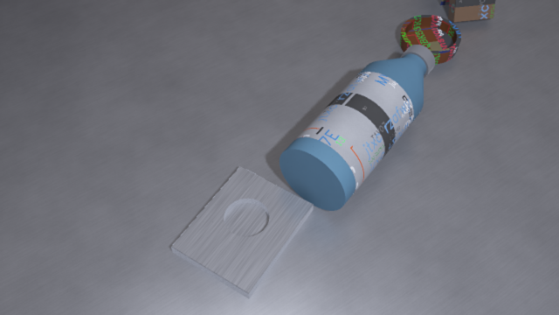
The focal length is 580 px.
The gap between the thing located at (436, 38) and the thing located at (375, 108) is 1.1 inches.
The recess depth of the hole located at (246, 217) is 0.3 inches.
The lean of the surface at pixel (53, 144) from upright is 90 deg.
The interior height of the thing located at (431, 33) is 0.4 inches.
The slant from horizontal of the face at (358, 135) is 28 deg.
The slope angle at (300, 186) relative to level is 90 deg.
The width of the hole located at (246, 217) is 1.4 inches.
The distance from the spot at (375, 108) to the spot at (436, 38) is 7.3 inches.
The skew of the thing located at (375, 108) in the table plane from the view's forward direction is 37 deg.
